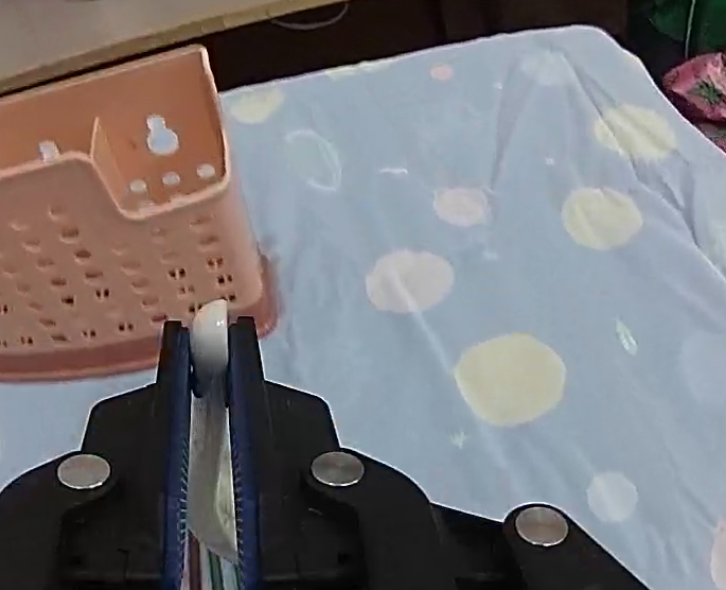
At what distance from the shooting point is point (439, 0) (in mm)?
712

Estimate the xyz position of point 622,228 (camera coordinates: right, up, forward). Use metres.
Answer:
(0.153, 0.032, 0.361)

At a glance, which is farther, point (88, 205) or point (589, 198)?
point (589, 198)

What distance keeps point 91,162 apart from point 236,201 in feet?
0.24

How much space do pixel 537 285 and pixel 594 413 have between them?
0.269 ft

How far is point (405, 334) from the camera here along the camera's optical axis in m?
0.34

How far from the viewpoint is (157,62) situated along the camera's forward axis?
279 mm

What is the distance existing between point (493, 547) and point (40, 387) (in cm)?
33.2

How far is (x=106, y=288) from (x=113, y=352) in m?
0.05

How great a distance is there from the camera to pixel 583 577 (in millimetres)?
62

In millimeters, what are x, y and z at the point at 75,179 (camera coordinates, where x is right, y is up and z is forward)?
(-116, 45, 246)

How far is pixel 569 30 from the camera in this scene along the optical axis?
51.2cm

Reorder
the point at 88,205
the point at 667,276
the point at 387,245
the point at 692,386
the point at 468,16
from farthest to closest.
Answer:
the point at 468,16 → the point at 387,245 → the point at 667,276 → the point at 692,386 → the point at 88,205

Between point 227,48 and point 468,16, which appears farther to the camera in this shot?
point 468,16

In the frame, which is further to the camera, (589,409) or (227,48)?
(227,48)

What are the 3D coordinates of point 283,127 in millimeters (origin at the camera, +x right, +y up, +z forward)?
(-57, 122, 468)

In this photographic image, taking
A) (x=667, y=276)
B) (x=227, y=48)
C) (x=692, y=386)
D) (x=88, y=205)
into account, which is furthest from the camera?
(x=227, y=48)

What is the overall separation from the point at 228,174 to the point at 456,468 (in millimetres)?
166

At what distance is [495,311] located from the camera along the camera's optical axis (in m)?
0.34

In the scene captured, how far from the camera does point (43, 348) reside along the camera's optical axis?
0.33 m

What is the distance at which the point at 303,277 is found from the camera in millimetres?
373

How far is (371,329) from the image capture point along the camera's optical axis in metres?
0.34

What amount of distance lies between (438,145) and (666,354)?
210mm
